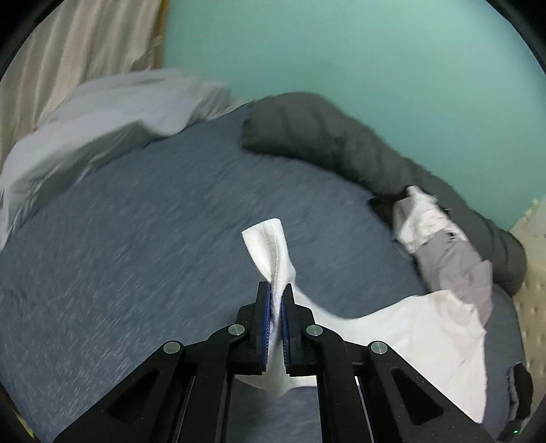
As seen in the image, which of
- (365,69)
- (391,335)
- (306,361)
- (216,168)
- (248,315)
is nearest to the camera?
(306,361)

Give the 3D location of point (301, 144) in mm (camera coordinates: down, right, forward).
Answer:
(-276, 89, 627)

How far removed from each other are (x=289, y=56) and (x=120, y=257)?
104.7cm

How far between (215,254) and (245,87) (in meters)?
0.953

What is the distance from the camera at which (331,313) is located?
13.72 inches

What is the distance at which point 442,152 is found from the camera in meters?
0.746

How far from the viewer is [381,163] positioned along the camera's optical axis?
66.6 cm

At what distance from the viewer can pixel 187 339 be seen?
0.247 m

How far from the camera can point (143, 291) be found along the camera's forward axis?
0.268 meters

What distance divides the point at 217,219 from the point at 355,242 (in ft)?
1.115

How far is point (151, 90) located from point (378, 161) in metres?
0.950

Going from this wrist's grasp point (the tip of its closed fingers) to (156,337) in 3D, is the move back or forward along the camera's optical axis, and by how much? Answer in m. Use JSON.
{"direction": "forward", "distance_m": 0.101}

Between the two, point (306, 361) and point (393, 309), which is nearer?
point (306, 361)

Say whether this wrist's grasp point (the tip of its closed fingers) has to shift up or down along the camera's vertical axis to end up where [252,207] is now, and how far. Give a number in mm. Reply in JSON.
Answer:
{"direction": "up", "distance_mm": 90}

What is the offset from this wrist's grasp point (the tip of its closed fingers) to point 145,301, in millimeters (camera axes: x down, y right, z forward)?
(72, -192, 129)

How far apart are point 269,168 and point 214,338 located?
60.8cm

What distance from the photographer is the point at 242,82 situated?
887 mm

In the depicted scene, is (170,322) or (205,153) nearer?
(170,322)

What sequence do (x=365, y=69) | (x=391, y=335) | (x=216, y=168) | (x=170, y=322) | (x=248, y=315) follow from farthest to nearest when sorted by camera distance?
(x=365, y=69) > (x=216, y=168) > (x=391, y=335) > (x=170, y=322) > (x=248, y=315)

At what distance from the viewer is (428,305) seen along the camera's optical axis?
1.345 feet

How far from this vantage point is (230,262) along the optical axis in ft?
1.192

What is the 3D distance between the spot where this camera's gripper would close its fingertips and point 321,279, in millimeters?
291

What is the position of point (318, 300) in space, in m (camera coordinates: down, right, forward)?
(0.127, 0.082, 0.362)

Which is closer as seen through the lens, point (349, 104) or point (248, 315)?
point (248, 315)

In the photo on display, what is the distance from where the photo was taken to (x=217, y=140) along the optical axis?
0.666 meters

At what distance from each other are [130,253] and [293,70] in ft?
3.293

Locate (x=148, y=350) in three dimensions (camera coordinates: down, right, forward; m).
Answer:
(0.164, -0.170, 0.213)
